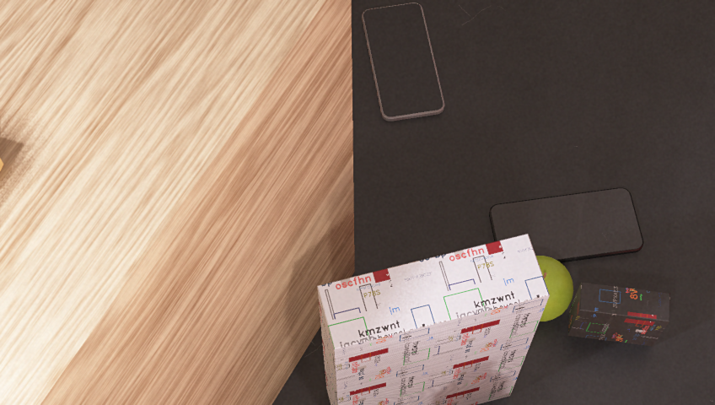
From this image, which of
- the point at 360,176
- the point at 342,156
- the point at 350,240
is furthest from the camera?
the point at 360,176

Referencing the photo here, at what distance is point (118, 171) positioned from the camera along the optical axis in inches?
29.26

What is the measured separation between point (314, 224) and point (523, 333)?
0.678 ft

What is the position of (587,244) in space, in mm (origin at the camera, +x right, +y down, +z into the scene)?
(249, 45, 1305)

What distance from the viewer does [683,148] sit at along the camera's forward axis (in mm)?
1365

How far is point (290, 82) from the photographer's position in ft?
2.660

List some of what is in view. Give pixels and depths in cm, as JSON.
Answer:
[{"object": "phone", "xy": [402, 62], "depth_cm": 140.5}]

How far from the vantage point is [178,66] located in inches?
30.54

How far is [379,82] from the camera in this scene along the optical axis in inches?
54.86

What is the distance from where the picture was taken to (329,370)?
43.82 inches

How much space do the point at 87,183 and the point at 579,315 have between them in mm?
626

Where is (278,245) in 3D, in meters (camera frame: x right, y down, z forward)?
(-0.064, 0.035, 0.977)

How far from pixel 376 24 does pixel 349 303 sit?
538 mm

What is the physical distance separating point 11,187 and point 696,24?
3.125 feet

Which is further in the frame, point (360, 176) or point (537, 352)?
point (360, 176)

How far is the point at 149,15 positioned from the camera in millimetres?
792

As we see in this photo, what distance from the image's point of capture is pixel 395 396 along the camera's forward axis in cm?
113.1

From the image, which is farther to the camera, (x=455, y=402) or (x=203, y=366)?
(x=455, y=402)
